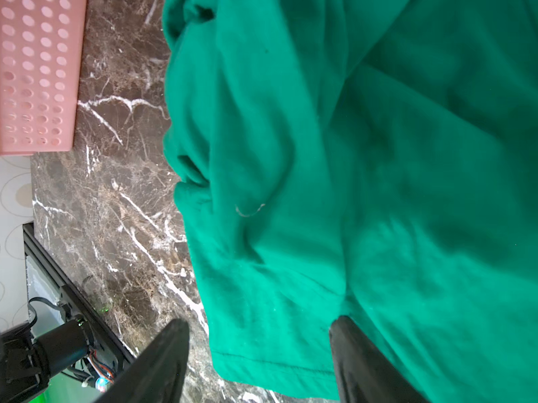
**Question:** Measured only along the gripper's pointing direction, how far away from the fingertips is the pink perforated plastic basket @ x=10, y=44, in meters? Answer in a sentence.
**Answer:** Counting only the direction the gripper points, the pink perforated plastic basket @ x=10, y=44 is ahead of the jaw tips by 0.220m.

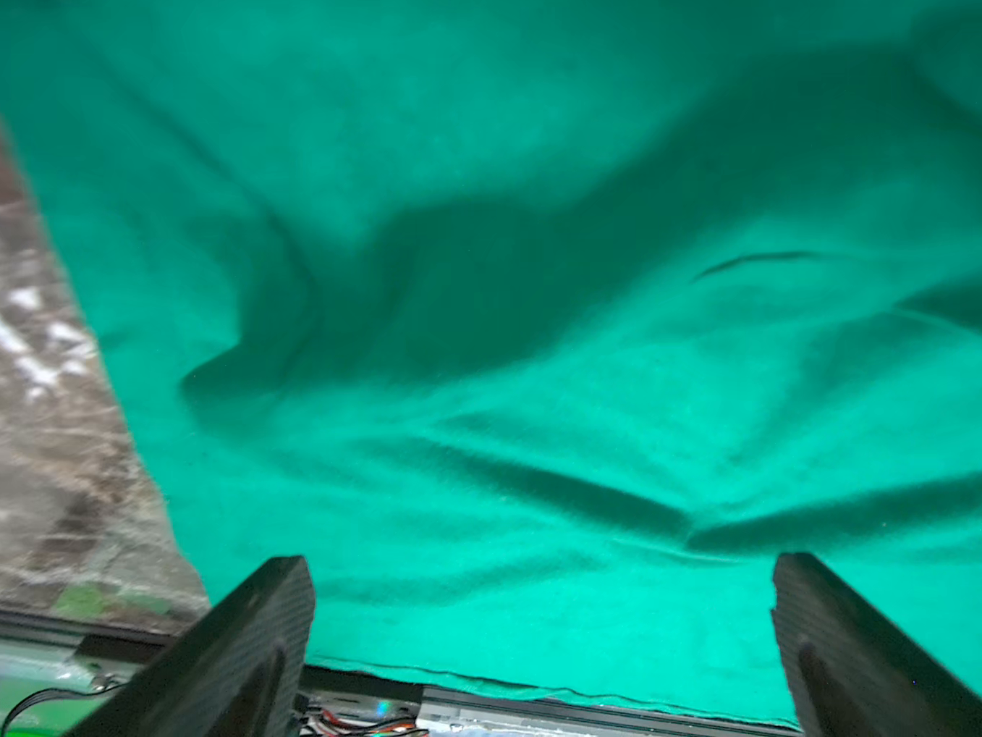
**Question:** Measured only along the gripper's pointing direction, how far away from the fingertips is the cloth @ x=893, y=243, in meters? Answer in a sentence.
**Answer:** Counting only the direction the gripper points, the cloth @ x=893, y=243 is ahead of the jaw tips by 0.019m.

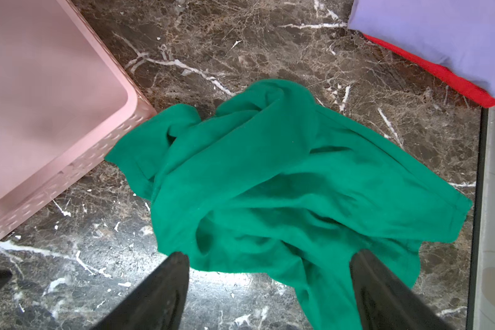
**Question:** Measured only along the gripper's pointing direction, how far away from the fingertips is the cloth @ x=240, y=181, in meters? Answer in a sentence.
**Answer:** Counting only the direction the gripper points, the cloth @ x=240, y=181 is ahead of the jaw tips by 0.110m.

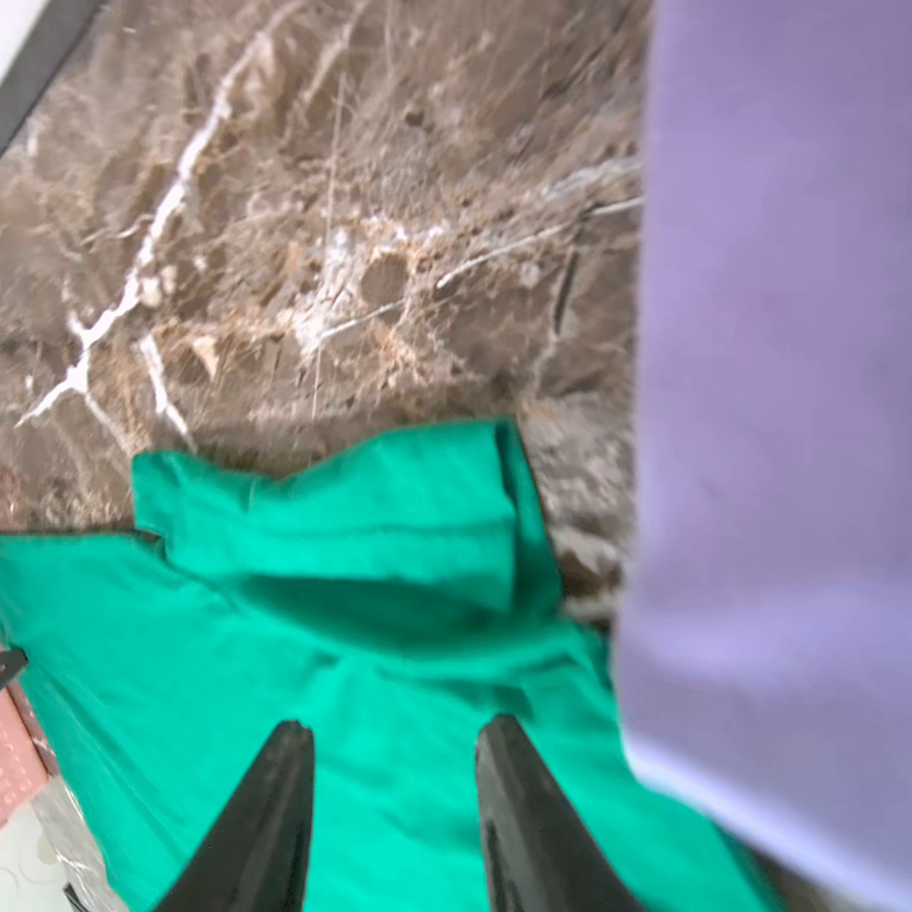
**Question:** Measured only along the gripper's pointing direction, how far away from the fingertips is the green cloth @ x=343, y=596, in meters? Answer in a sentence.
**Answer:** Counting only the direction the gripper points, the green cloth @ x=343, y=596 is ahead of the jaw tips by 0.073m.

